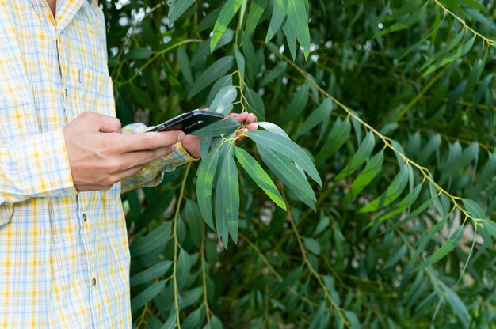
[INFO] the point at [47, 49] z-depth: 55 inches
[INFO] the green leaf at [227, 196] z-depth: 51 inches
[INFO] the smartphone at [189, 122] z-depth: 53 inches
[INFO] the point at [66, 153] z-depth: 50 inches
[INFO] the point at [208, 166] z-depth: 51 inches
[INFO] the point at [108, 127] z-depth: 51 inches
